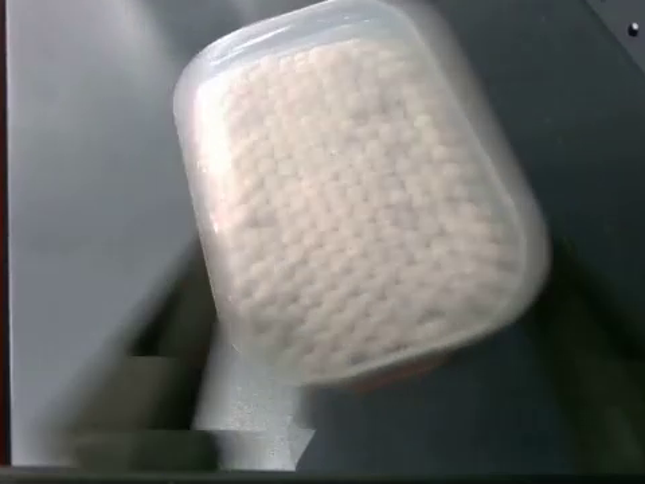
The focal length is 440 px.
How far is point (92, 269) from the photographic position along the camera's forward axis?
0.621 feet

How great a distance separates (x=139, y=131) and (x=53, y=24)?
0.321 feet

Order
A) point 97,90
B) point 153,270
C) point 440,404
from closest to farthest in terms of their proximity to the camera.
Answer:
point 440,404 < point 153,270 < point 97,90

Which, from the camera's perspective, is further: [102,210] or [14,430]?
[102,210]

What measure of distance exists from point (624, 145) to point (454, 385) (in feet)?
0.413

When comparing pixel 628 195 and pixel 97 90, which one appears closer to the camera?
pixel 628 195

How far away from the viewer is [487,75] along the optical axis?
20.6cm

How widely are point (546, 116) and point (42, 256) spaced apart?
231 mm

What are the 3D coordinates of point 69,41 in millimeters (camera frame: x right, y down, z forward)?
(-137, -109, 239)

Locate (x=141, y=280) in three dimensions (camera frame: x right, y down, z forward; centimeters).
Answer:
(-7.4, 1.6, 18.2)

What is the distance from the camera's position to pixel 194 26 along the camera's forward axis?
22.9 cm

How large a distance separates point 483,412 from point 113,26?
0.851ft

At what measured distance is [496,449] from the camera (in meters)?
0.144

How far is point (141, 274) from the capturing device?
0.602 ft

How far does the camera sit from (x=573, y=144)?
185 millimetres

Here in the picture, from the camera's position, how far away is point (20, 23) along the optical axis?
0.817ft

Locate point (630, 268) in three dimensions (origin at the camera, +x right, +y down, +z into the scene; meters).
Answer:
(0.119, 0.010, 0.163)

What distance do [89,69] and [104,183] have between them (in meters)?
0.071

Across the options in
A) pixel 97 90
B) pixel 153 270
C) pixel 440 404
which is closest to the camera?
pixel 440 404

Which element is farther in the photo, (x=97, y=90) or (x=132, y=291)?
(x=97, y=90)

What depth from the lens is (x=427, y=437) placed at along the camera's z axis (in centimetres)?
14.9

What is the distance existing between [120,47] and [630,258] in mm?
260

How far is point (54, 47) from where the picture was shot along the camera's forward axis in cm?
23.9
